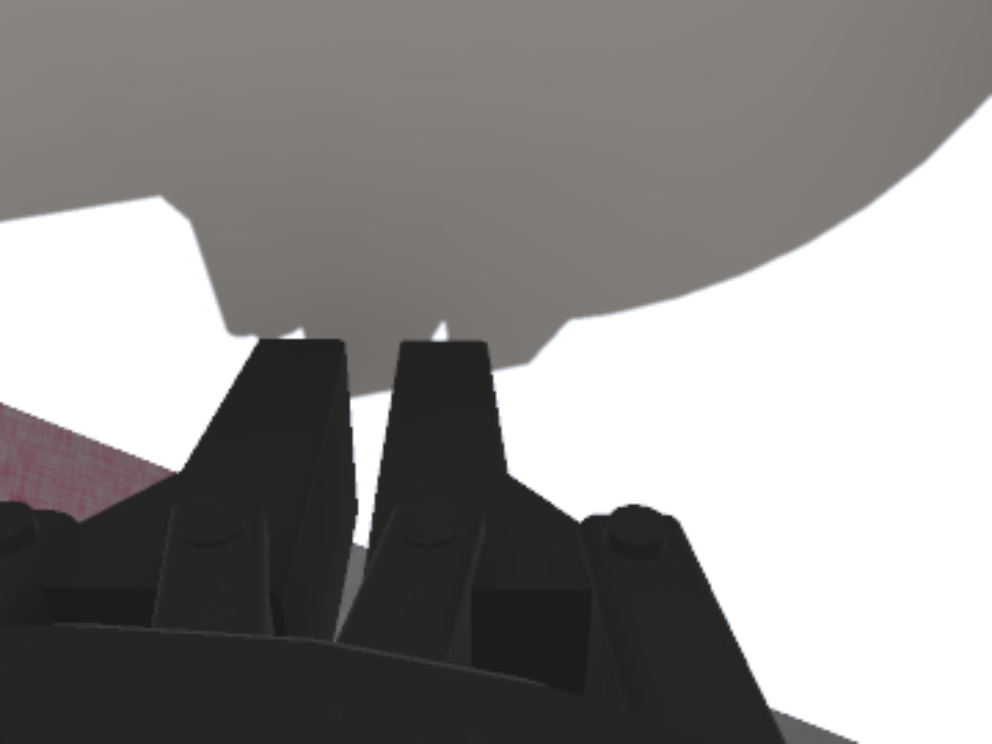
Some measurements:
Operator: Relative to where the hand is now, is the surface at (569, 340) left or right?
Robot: right
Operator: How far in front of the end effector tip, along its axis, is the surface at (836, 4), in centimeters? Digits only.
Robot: 1.4
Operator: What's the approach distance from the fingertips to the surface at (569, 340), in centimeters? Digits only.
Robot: 1.8
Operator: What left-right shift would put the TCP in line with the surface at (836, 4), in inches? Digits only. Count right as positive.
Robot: +1.8
